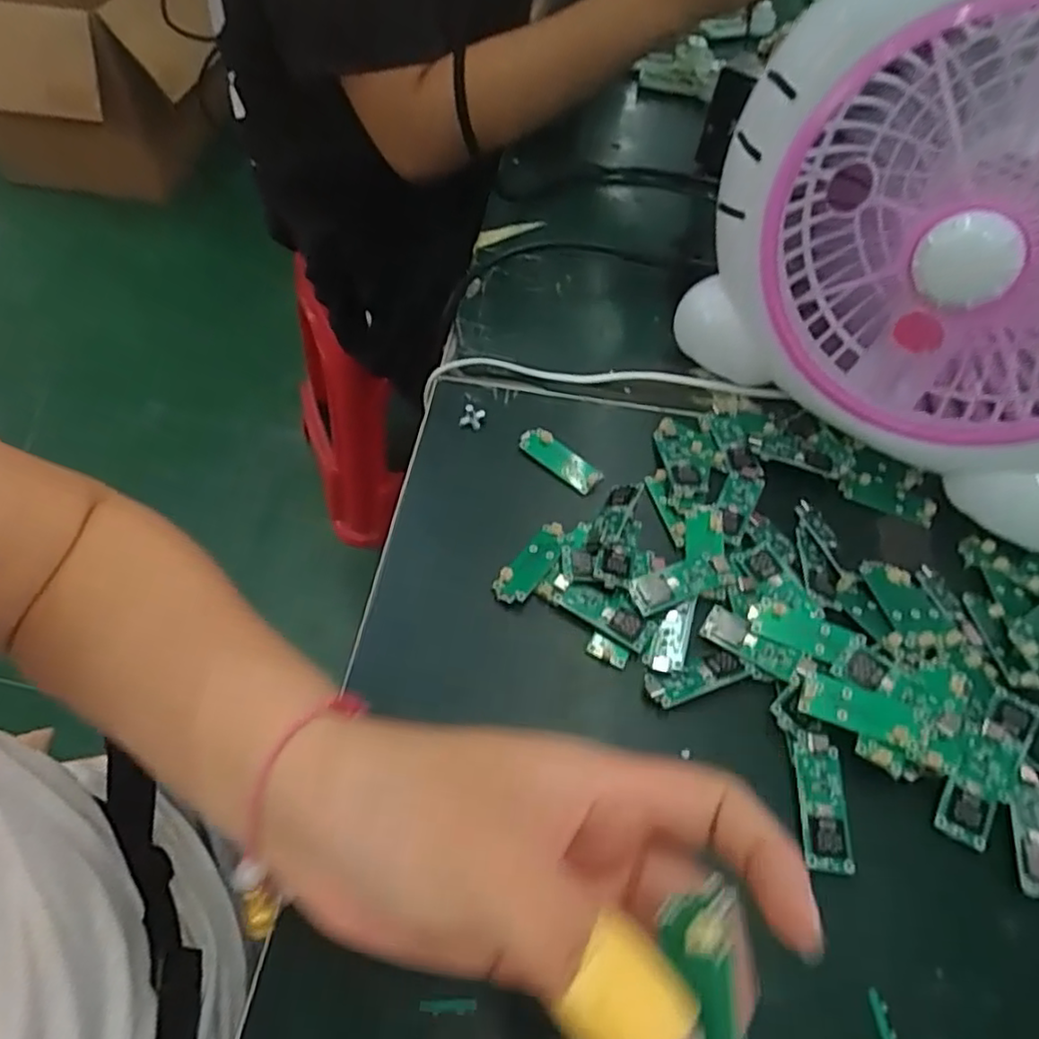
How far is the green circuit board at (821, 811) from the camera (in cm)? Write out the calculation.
Endpoints: (811, 732), (831, 874)
Real size: about 5.8 cm
Size in the image = sqrt((831 - 811)^2 + (874 - 732)^2) = 143 px
Focal length: about 670 px
Depth = focal length * real size / size in the image = 670 * 5.8 / 143 = 27.2 cm
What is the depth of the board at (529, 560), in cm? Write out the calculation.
Endpoints: (564, 532), (497, 601)
Real size: about 4.7 cm
Size in the image = sqrt((564 - 497)^2 + (601 - 532)^2) = 96 px
Depth = focal length * real size / size in the image = 670 * 4.7 / 96 = 32.8 cm
